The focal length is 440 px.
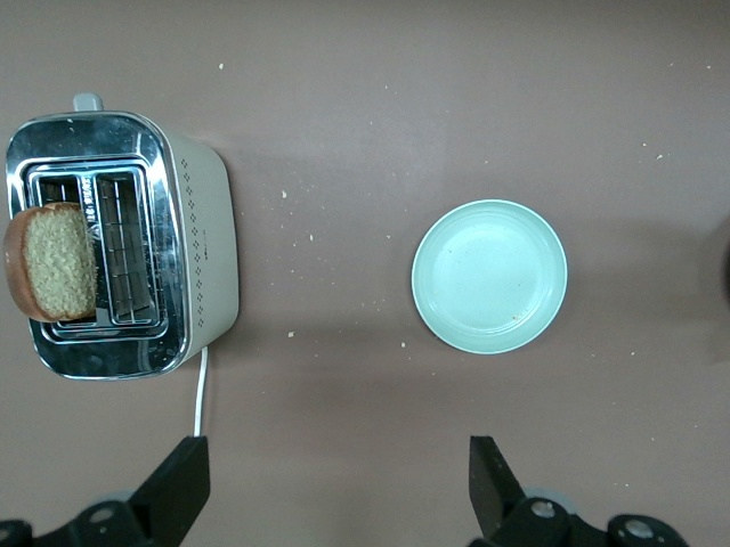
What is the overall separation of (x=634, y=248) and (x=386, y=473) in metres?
0.451

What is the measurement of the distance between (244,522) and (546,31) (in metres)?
0.771

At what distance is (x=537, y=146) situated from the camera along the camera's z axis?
559mm

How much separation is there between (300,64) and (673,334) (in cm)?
60.3

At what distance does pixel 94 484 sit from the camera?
2.038ft

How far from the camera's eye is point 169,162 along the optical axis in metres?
0.395

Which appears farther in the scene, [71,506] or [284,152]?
[71,506]

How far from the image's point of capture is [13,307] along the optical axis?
23.16 inches

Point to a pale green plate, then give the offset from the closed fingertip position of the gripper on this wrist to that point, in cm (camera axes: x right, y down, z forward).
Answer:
[487,276], offset (16.4, -6.5, 40.8)

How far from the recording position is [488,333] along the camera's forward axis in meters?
0.580

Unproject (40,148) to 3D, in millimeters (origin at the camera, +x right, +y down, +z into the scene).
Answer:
(-289, -114, 385)

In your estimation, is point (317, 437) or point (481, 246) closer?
point (481, 246)

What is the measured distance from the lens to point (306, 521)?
0.626 meters

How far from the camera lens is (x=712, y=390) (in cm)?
59.8

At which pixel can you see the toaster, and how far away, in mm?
(194,252), 428 mm

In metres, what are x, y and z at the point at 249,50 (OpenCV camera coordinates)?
(-0.149, -0.284, 0.546)

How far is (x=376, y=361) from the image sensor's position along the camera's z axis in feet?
1.951

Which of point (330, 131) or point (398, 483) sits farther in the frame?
point (398, 483)

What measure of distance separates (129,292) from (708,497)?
31.10 inches
